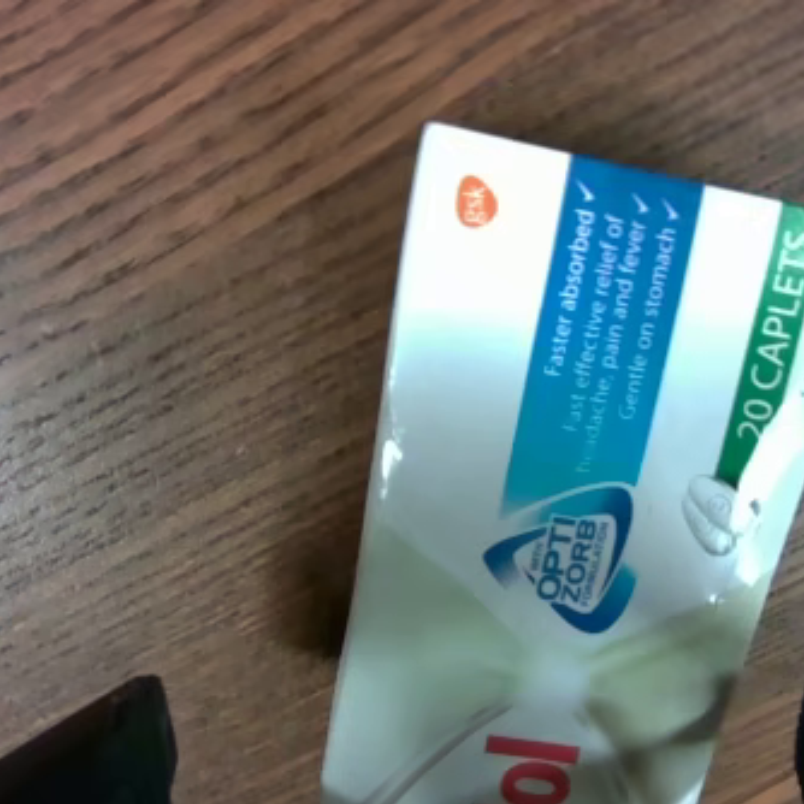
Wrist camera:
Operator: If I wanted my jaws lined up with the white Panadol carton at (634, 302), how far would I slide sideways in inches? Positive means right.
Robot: 0.5
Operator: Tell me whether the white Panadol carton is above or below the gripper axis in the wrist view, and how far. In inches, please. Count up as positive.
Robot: 1.9
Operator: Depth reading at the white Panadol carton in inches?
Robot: 3.2
